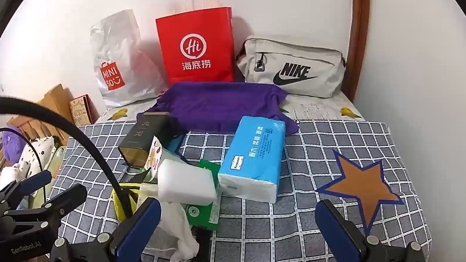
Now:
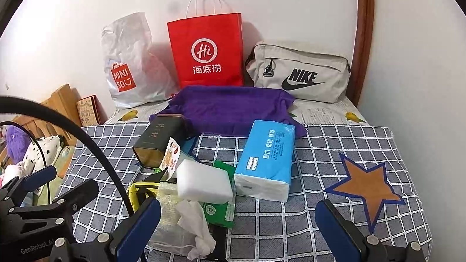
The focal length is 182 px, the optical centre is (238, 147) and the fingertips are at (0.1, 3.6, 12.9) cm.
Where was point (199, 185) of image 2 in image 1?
[179, 186]
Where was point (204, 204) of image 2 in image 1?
[187, 205]
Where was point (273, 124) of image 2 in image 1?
[261, 120]
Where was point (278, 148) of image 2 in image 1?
[265, 145]
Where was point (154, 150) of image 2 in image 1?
[140, 150]
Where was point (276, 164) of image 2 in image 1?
[263, 162]
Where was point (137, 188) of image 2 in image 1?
[121, 189]
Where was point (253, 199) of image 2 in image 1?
[240, 200]
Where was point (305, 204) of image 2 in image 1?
[295, 205]
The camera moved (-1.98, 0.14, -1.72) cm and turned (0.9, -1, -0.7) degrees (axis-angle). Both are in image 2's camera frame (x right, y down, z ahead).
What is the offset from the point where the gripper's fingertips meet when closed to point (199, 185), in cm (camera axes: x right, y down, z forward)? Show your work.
Same point in image 1: (179, 186)
Lens distortion: too large to triangulate
Depth by eye ≈ 24.2 cm
Right of the camera ≈ -5.4 cm
Down from the camera ≈ 5.2 cm
From the fingertips = (right, down, depth) − fingertips = (-5.4, 5.2, 24.2) − (0.1, 3.6, 12.9) = (-5.5, 1.6, 11.3) cm
Between the fingers? no
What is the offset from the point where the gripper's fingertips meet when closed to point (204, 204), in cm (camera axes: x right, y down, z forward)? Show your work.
Same point in image 1: (187, 205)
Lens distortion: too large to triangulate
Depth by eye ≈ 27.2 cm
Right of the camera ≈ -5.3 cm
Down from the camera ≈ 8.8 cm
From the fingertips = (right, down, depth) − fingertips = (-5.3, 8.8, 27.2) − (0.1, 3.6, 12.9) = (-5.4, 5.2, 14.3) cm
Between the fingers? no
